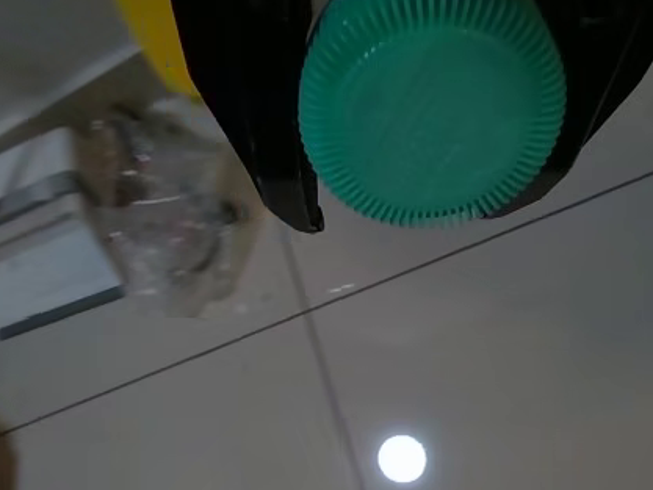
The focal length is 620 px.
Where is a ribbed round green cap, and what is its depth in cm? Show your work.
Pixel: (434, 88)
Edges: (301, 83), (566, 83)
Apparent span = 566 - 301 = 265 px
Actual span ~ 2.9 cm
Distance = focal length * actual span / apparent span = 620 * 2.9 / 265 = 6.8 cm
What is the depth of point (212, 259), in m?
0.703
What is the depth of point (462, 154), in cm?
7.2
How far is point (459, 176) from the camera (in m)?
0.073
